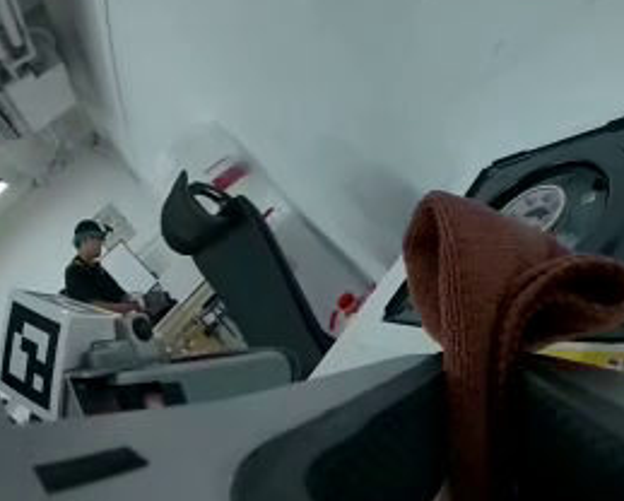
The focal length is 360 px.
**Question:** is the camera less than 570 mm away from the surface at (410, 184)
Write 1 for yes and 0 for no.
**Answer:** 0

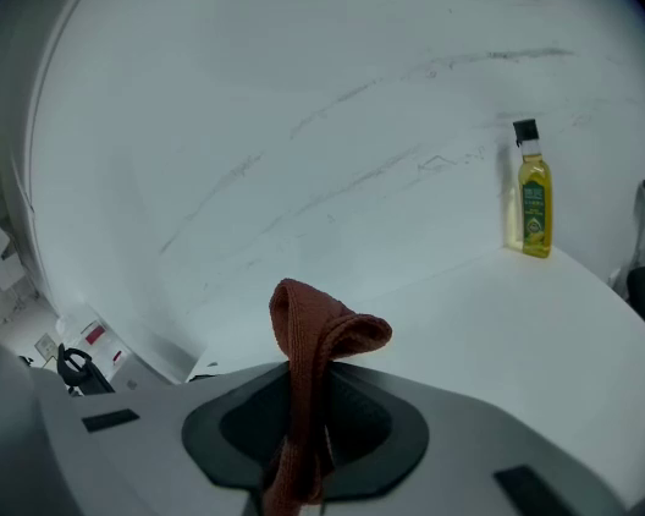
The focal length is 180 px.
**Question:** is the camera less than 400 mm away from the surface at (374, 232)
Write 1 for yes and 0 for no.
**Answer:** 1

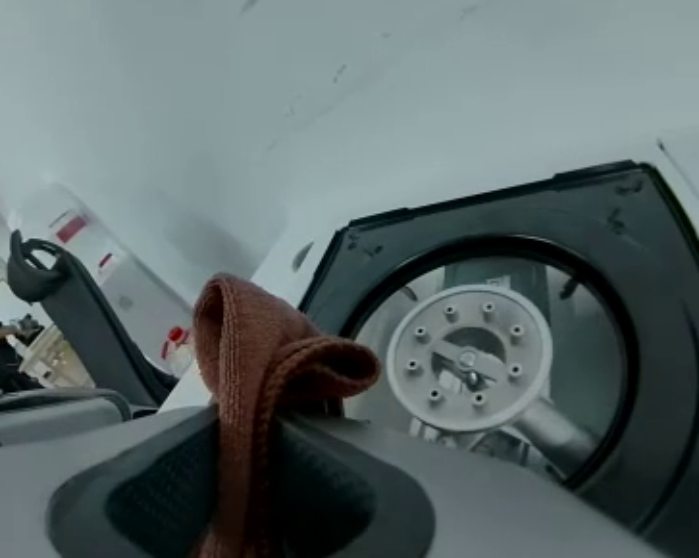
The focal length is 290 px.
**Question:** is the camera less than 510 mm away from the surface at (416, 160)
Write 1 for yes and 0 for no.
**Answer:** 1

